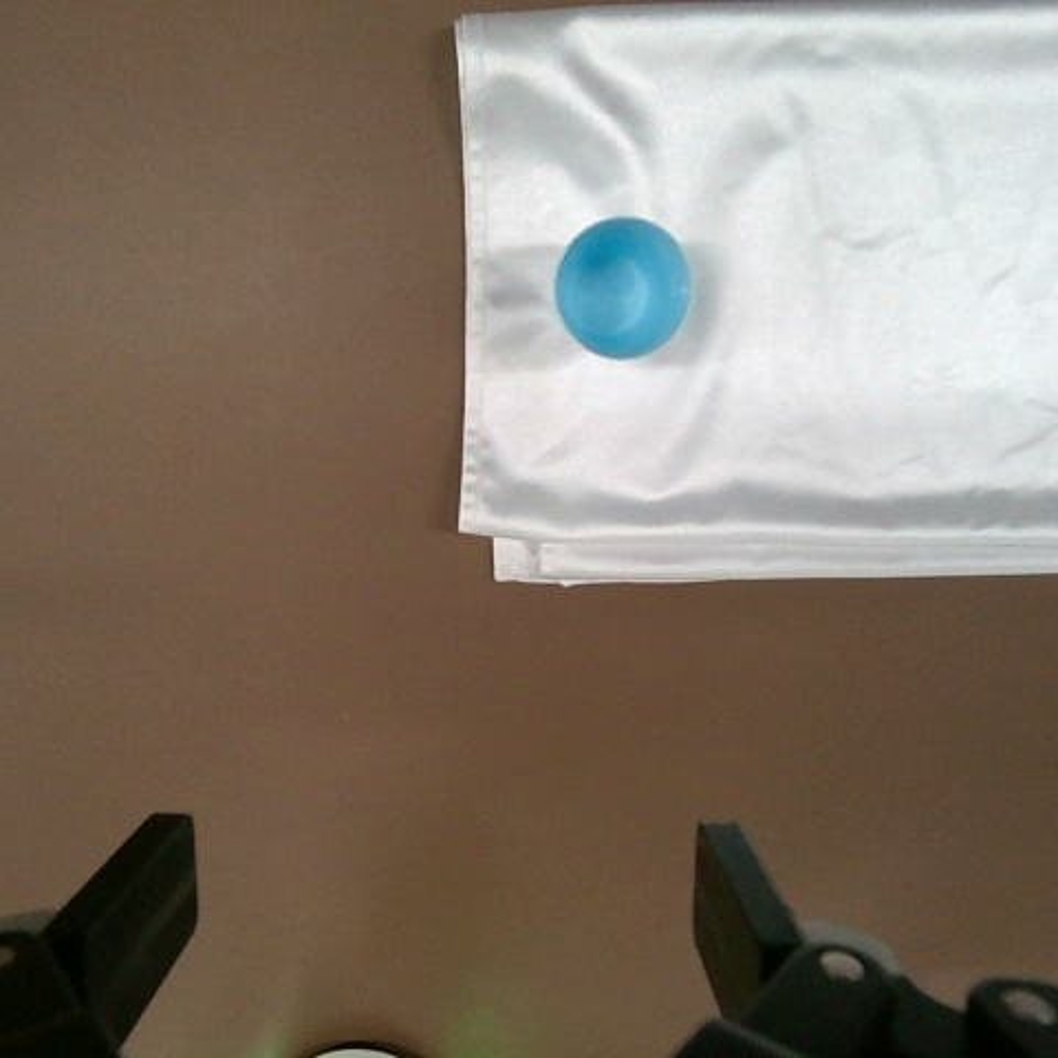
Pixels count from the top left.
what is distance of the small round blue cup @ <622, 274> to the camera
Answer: 17.8 inches
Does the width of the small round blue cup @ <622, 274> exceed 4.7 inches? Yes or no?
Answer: No
